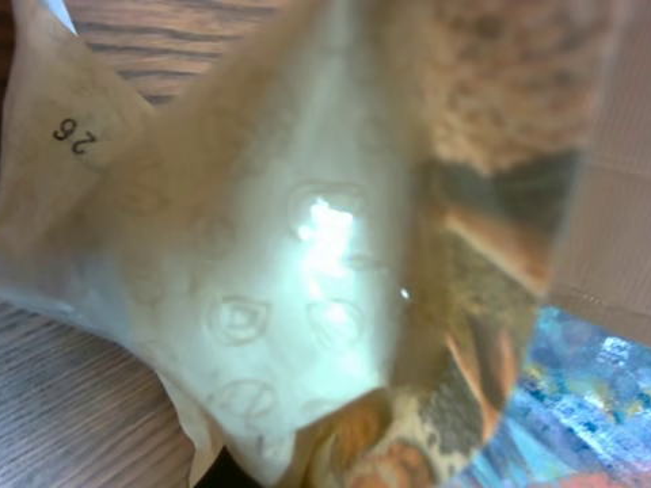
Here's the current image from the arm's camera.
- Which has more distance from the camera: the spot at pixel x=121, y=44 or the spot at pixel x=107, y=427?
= spot at pixel x=107, y=427
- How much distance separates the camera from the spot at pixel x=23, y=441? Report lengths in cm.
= 13.0
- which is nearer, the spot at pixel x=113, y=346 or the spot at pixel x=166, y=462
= spot at pixel x=113, y=346
